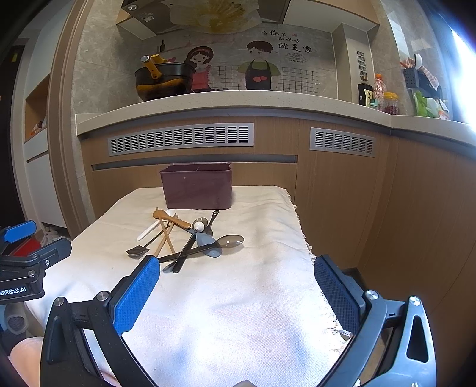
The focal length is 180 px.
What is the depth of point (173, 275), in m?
0.260
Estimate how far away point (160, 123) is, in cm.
57.3
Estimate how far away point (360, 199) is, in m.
0.629
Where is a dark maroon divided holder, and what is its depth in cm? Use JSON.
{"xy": [196, 185], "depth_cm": 45.0}
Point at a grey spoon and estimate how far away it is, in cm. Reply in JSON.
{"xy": [229, 240], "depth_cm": 31.9}
